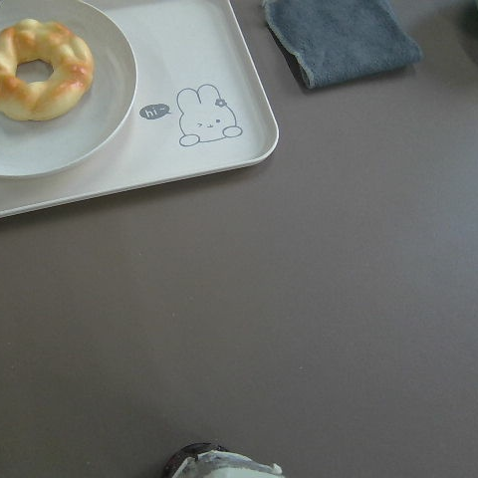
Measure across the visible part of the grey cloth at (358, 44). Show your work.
Physical size ≈ 13.2 cm
Opposite edges: (282, 44), (416, 44)
Size in the image = 416 − 282 = 134 px
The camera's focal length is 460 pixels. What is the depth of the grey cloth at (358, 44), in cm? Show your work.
Depth = focal length × physical size ÷ size in the image = 460 × 13.2 ÷ 134 = 45.3 cm
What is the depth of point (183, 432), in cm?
33.5
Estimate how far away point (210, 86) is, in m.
0.446
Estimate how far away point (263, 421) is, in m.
0.340
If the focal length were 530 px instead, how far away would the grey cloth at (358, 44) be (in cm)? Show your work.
Depth = focal length × physical size ÷ size in the image = 530 × 13.2 ÷ 134 = 52.2 cm
